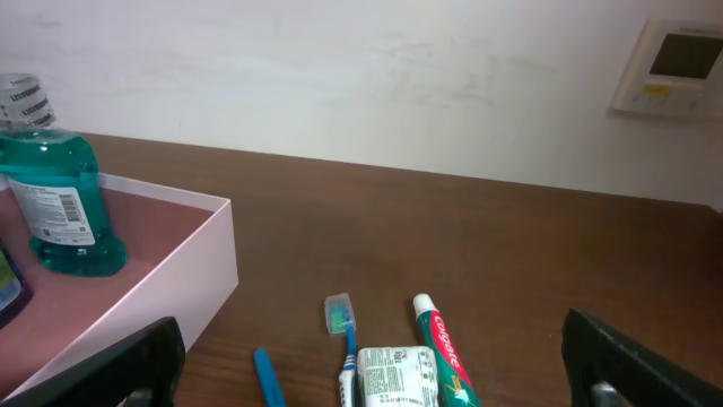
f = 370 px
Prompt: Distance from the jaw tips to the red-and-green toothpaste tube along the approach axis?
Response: 11.6 cm

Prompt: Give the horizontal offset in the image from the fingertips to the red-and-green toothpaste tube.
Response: Right 6.8 cm

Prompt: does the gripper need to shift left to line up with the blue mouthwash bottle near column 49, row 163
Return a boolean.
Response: True

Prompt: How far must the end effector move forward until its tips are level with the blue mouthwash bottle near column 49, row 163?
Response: 19.0 cm

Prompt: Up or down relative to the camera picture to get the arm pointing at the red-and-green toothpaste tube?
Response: Down

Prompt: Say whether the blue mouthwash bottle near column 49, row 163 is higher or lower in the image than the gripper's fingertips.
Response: Higher

